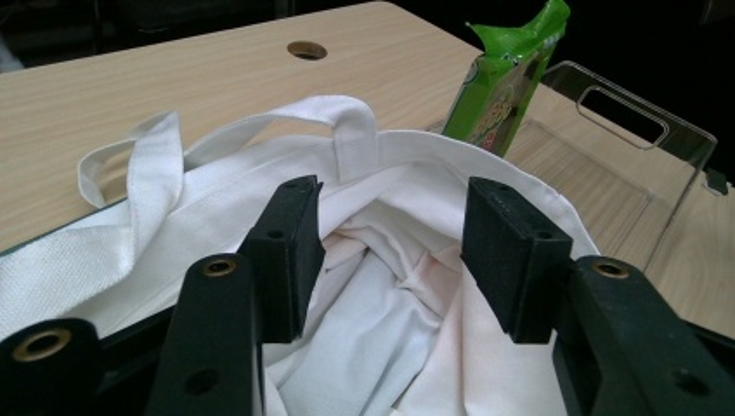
what's the real distance the white cloth tote bag at (x=390, y=347) to point (x=304, y=195)
Use inches. Return JSON.
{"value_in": 5.5}
How far is point (x=345, y=78) to point (x=101, y=364)? Use inches. Return JSON.
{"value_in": 16.2}
What's the distance from my viewpoint to the white cloth tote bag at (x=390, y=347)? Use inches. Return JSON.
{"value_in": 8.2}
Compute the depth of point (x=652, y=210) in camera coordinates. Use inches. Return JSON.
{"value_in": 14.9}
Verify: point (x=418, y=274) has smaller depth from the camera than point (x=304, y=195). Return JSON.
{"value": false}
